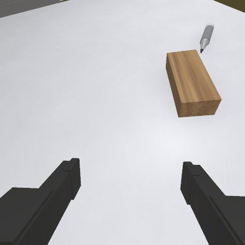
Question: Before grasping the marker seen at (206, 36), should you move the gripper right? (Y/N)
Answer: Y

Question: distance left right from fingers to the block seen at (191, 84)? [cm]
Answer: Looks like 6.5 cm to the right.

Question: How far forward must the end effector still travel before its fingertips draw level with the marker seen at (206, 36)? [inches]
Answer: About 7.3 in, forward only.

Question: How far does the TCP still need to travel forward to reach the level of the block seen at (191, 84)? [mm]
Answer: It's 88 mm.

